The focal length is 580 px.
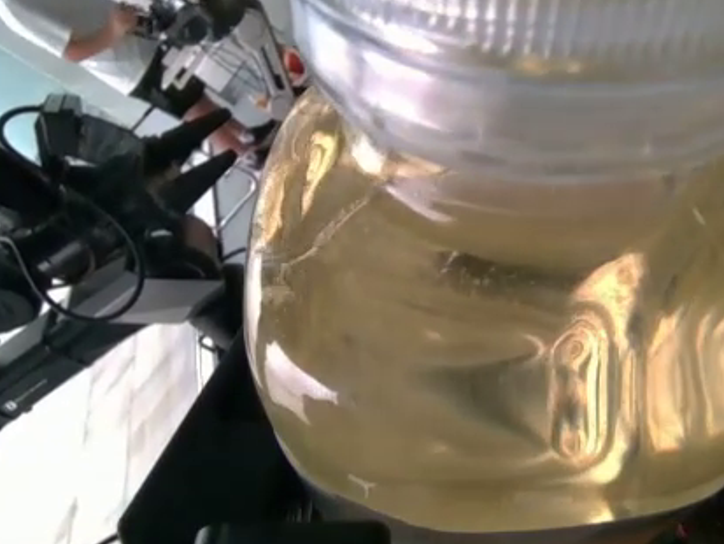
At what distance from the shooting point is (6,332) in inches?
21.72

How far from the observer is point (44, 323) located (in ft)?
1.846

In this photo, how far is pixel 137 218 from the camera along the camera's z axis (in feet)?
1.757

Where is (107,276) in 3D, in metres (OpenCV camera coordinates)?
(-0.227, 0.004, 0.543)

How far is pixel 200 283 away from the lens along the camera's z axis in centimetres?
57.7

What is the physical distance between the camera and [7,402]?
584mm

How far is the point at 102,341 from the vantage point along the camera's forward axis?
56.6cm

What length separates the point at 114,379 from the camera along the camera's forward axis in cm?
359.7

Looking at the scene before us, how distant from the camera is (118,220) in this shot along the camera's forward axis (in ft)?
1.739

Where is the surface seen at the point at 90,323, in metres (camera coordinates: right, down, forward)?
(-0.245, 0.047, 0.550)

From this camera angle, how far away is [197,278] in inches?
22.64

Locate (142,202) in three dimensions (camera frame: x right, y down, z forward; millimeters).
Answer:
(-192, -62, 532)
